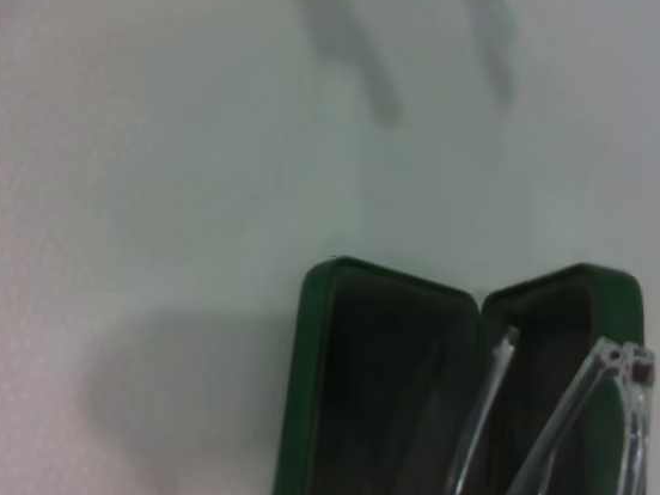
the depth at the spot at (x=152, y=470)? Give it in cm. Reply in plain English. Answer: Relative to the camera, the spot at (x=152, y=470) sits at a depth of 19.8 cm.
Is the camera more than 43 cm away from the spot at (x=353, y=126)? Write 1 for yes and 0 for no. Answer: 0
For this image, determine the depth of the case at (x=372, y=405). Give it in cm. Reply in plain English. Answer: The camera sees the case at (x=372, y=405) at a depth of 21.8 cm.
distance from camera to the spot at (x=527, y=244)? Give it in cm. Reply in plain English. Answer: Relative to the camera, the spot at (x=527, y=244) sits at a depth of 29.2 cm.
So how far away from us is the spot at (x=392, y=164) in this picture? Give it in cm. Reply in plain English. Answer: The camera is separated from the spot at (x=392, y=164) by 26.4 cm.
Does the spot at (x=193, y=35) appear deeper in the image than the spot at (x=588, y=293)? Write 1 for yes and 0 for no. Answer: 1
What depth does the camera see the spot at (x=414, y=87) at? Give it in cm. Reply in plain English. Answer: Looking through the camera, the spot at (x=414, y=87) is about 27.7 cm away.
